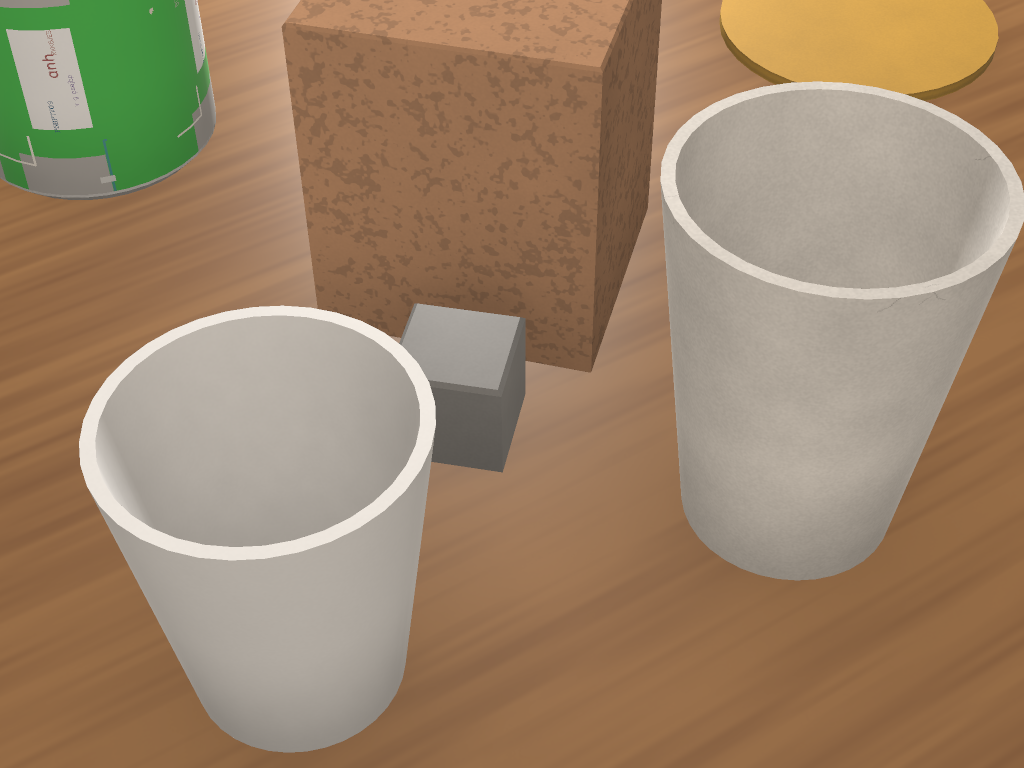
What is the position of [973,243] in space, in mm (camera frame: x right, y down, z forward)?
(98, -30, 325)

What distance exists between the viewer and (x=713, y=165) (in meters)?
0.336

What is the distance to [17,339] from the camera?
1.387 feet

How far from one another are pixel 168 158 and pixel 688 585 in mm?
215

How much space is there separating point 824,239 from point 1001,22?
22.5cm

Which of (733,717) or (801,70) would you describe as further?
(801,70)

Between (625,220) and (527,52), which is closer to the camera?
(527,52)

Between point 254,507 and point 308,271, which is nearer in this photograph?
point 254,507

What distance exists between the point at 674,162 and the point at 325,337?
0.264 feet

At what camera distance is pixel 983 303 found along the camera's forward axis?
30.4 cm

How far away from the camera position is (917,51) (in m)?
0.517

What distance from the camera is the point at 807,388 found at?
0.307m

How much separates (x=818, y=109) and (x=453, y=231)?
100 millimetres

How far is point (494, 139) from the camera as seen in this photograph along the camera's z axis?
1.201 feet

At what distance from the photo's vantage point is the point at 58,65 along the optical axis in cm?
43.0

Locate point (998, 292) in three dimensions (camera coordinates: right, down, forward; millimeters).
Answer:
(138, -26, 434)

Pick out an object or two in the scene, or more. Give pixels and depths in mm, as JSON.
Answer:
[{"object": "cup", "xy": [815, 362], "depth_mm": 300}]

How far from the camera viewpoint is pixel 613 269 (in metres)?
0.416
